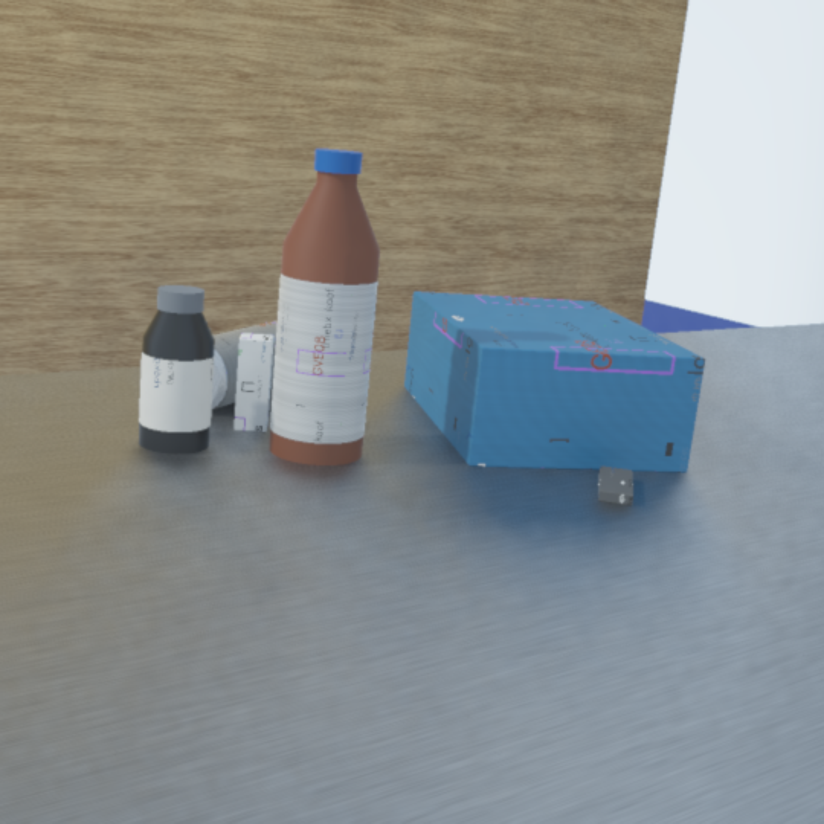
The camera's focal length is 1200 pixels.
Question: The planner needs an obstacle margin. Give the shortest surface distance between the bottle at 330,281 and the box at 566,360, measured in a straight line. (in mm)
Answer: 70mm.

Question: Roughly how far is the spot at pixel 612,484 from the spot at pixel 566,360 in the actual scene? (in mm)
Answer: 89mm.

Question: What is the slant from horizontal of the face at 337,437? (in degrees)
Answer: 89 degrees.

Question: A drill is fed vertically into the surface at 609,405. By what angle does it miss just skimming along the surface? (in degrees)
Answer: 0 degrees.

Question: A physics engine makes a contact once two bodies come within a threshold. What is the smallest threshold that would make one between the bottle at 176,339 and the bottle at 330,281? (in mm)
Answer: 40mm.

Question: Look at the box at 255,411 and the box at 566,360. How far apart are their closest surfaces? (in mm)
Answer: 128mm.

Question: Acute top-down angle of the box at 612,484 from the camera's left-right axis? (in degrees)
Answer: 81 degrees.

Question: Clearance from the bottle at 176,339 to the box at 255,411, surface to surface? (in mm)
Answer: 33mm.

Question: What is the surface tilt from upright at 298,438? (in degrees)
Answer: 1 degree.

